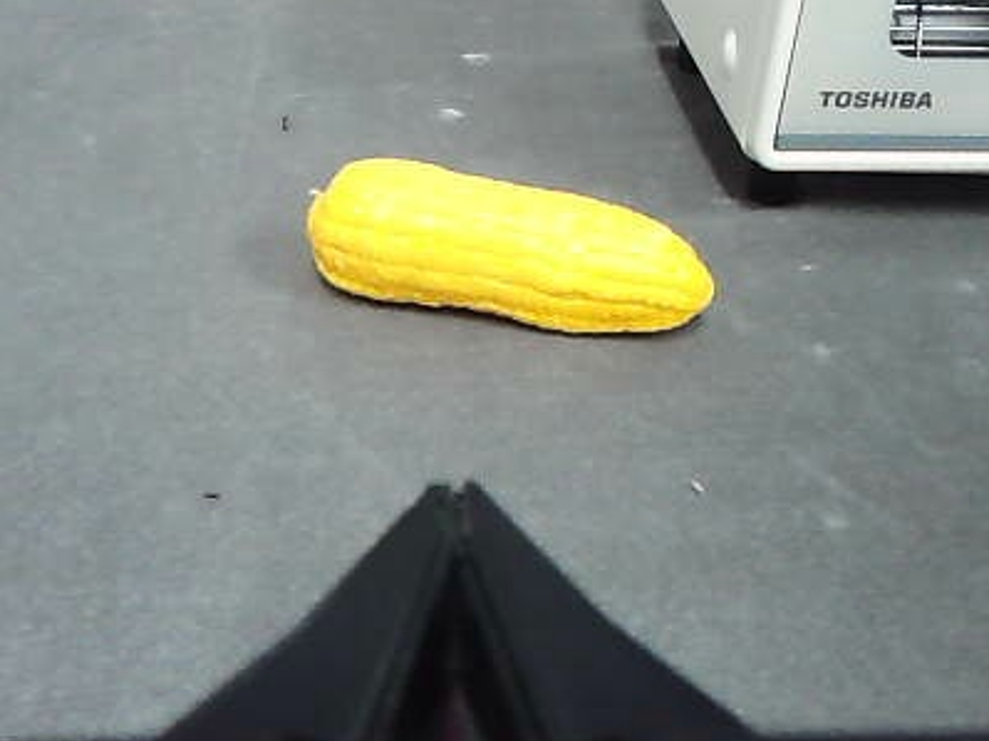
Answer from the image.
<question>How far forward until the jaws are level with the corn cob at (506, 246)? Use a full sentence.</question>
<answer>Along where the gripper points, the separation between its tips and the corn cob at (506, 246) is 23.4 centimetres.</answer>
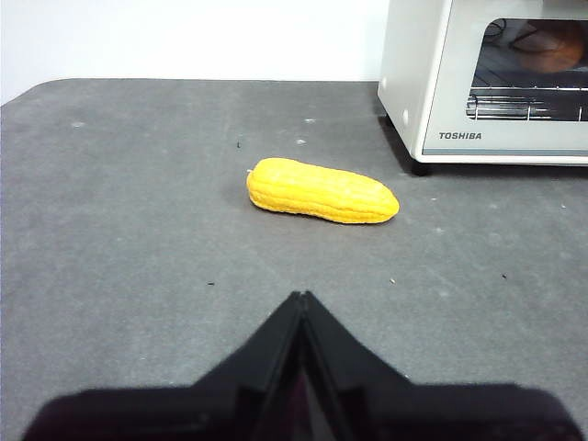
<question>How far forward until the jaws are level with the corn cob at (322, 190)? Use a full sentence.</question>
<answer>Along where the gripper points, the separation between its tips and the corn cob at (322, 190) is 23.4 centimetres.</answer>
